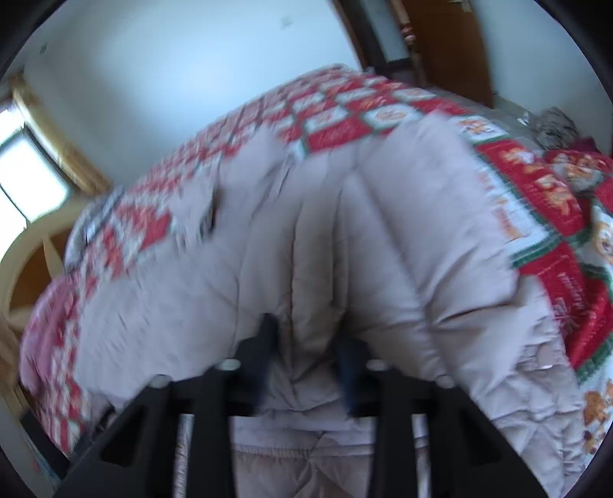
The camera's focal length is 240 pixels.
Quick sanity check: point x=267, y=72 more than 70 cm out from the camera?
Yes.
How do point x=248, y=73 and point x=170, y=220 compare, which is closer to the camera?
Of the two, point x=248, y=73 and point x=170, y=220, the one nearest the camera is point x=170, y=220.
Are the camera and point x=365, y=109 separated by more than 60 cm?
No.
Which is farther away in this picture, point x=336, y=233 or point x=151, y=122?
For point x=336, y=233 versus point x=151, y=122, the deeper object is point x=151, y=122.
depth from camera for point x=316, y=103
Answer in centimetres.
The depth at point x=316, y=103 is 48.0 cm.
